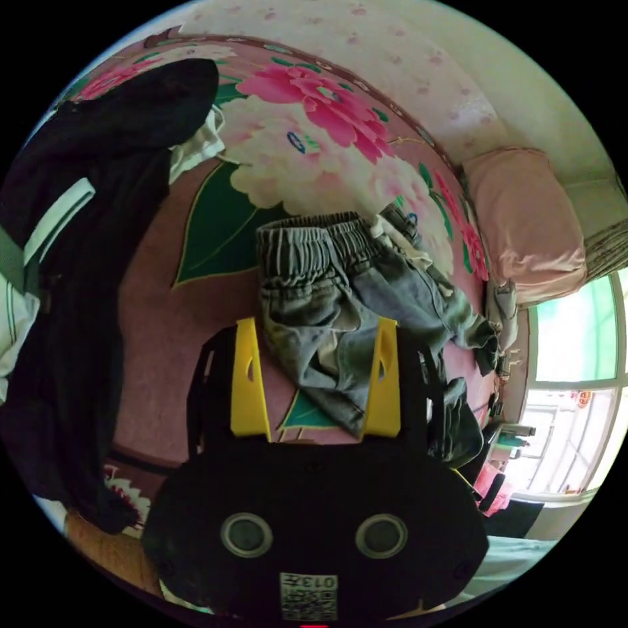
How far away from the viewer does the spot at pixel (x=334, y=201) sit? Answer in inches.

14.5 in

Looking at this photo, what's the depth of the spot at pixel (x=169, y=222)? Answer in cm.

20.8 cm

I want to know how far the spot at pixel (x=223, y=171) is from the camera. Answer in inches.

10.0 in

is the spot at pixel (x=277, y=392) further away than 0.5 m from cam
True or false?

false

